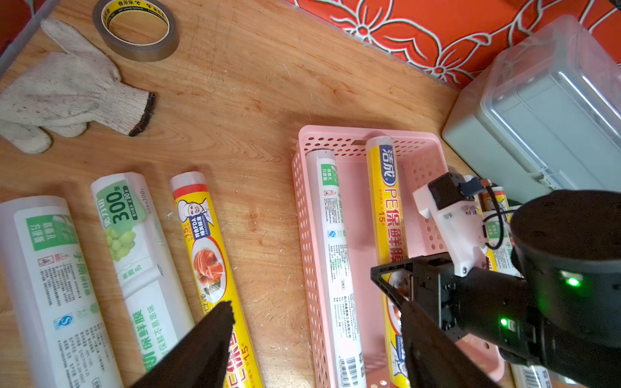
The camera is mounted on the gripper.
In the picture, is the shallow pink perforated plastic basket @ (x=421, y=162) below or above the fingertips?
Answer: above
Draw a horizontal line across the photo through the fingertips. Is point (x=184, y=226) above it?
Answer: yes
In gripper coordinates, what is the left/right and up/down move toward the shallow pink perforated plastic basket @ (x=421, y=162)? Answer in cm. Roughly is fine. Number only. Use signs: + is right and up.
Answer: [20, -5]
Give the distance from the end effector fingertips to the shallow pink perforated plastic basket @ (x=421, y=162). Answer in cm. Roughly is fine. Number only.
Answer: 37
